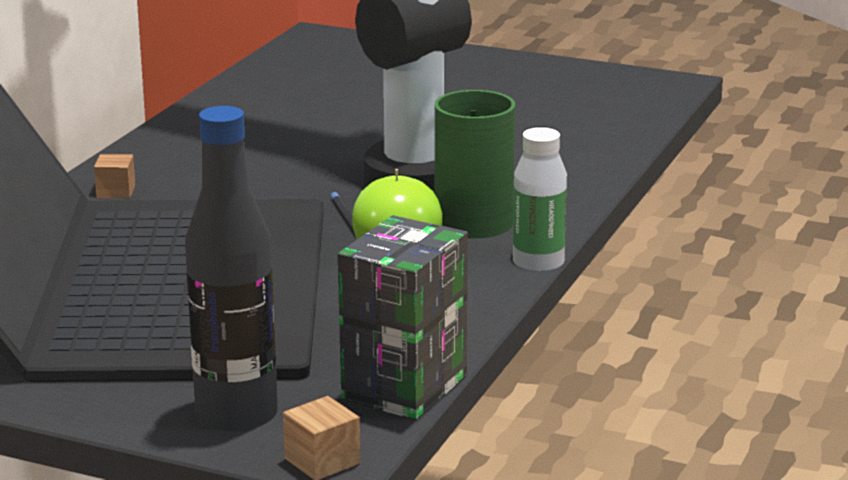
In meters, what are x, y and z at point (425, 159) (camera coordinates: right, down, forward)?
(0.001, -0.073, 1.745)

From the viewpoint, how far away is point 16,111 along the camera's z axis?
1680 millimetres

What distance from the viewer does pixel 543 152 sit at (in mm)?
1580

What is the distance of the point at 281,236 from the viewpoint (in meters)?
1.654

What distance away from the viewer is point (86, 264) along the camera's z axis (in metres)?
1.602

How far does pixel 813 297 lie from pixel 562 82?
1.328 m

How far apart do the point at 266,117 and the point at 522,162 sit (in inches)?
17.13

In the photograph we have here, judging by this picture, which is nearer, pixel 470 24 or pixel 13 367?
pixel 13 367

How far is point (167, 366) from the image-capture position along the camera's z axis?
1440 millimetres

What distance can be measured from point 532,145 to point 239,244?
1.141 feet

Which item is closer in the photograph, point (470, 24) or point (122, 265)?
point (122, 265)

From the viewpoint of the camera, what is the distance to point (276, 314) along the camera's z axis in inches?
59.76

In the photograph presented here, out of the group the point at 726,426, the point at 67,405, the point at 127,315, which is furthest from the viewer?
the point at 726,426

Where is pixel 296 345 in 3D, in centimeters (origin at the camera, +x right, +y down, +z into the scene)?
(-9.7, 8.1, 147.0)

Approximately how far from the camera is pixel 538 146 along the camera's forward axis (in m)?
1.578

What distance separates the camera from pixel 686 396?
2.930 m

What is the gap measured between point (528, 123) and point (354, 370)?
0.594 metres
